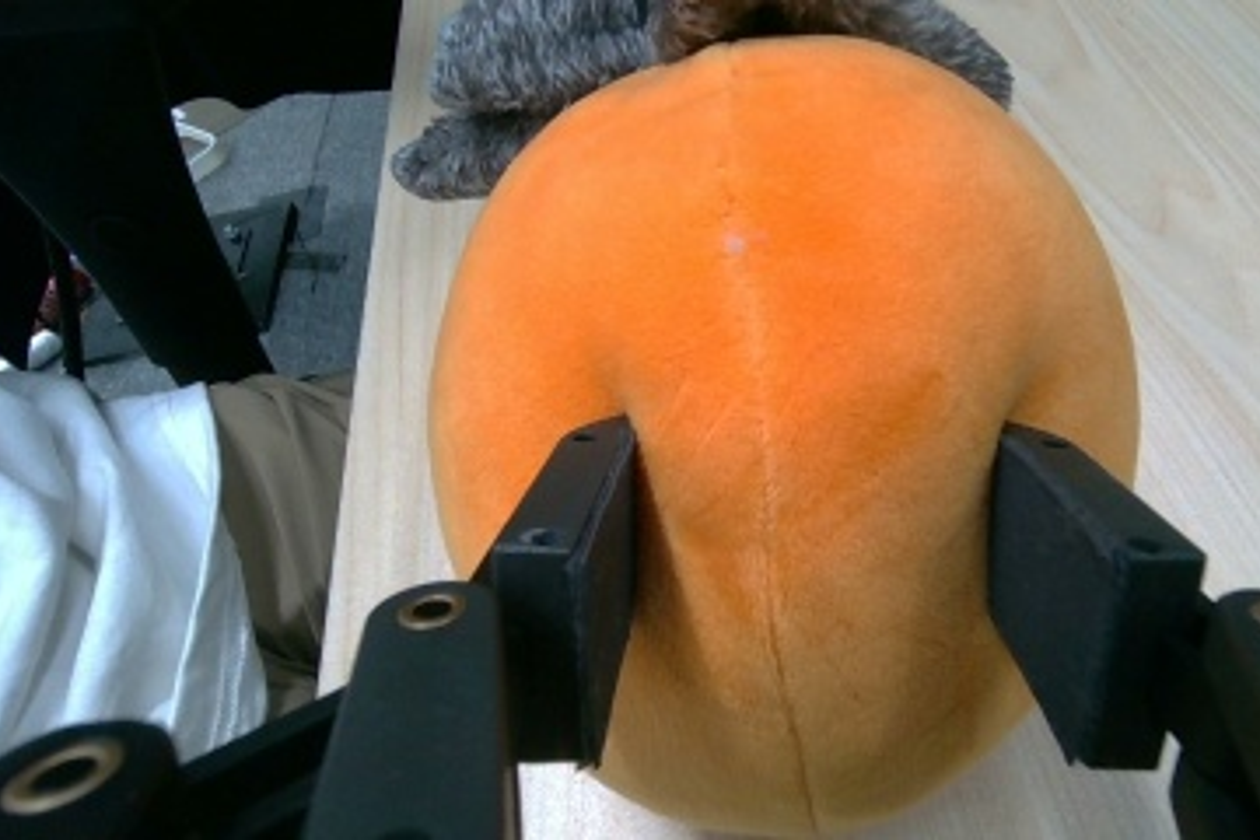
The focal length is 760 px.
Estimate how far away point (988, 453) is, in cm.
8.8
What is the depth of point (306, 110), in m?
1.536
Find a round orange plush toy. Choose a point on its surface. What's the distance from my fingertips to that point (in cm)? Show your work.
Where the fingertips would meet: at (794, 464), depth ≈ 11.2 cm
Round orange plush toy: at (789, 271), depth ≈ 8.3 cm
Ahead = object depth - fingertip depth = 8.3 - 11.2 = -2.9 cm
Right of the fingertips ≈ -0.3 cm
Down from the fingertips ≈ -2.3 cm
Total distance = √(ahead² + right² + down²) = √((-2.9)² + (-0.3)² + (-2.3)²) = 3.7 cm
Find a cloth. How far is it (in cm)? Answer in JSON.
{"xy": [124, 638], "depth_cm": 23.2}
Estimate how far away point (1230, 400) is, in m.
0.186
